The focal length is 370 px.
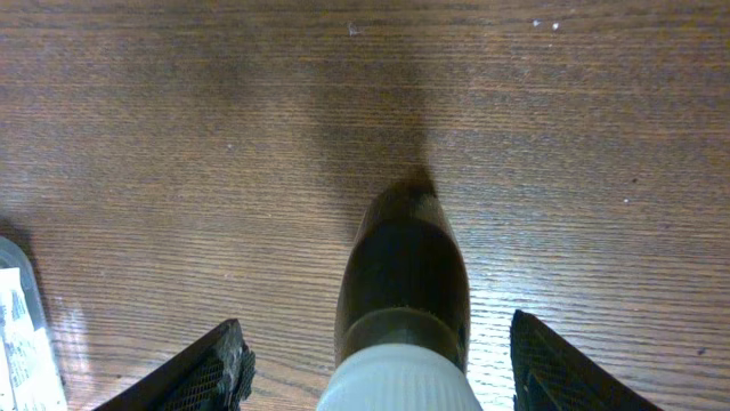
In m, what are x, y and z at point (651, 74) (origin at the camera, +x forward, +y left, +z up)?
(0.134, -0.106, 0.047)

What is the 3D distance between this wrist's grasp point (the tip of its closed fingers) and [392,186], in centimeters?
7.3

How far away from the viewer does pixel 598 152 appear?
14.2 centimetres

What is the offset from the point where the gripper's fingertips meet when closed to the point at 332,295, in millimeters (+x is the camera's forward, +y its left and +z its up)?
(74, 13, -7)

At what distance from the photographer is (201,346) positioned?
0.076 metres

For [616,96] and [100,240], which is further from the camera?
[100,240]

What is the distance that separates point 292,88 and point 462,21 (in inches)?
2.73

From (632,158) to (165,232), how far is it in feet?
0.653

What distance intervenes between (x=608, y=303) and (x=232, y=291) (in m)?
0.167

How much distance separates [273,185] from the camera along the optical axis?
0.521 ft

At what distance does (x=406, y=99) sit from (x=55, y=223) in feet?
0.569

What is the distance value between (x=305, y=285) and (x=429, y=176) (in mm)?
74

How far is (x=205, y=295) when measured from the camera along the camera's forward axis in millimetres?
176

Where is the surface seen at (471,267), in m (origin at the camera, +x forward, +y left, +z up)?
(0.159, -0.047, -0.027)

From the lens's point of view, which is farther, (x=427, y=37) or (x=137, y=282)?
(x=137, y=282)

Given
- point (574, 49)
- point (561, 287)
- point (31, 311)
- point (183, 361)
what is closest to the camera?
point (183, 361)

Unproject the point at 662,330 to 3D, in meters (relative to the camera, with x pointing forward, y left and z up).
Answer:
(0.157, -0.129, -0.054)

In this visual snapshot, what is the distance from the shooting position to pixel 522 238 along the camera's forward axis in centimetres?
15.3

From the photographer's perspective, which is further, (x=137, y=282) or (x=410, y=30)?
(x=137, y=282)

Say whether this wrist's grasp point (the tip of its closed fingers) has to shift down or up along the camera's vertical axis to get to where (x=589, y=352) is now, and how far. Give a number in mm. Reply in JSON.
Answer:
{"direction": "down", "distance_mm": 31}

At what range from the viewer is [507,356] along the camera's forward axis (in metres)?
0.168

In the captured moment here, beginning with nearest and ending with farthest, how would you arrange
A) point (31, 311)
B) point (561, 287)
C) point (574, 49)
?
point (574, 49) < point (561, 287) < point (31, 311)

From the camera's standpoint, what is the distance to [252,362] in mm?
179

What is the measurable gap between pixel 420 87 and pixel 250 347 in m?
0.144

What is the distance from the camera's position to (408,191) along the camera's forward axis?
14.8 centimetres

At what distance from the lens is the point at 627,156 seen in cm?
14.2

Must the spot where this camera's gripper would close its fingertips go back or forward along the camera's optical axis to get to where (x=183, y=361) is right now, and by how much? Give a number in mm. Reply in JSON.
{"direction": "back", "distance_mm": 24}
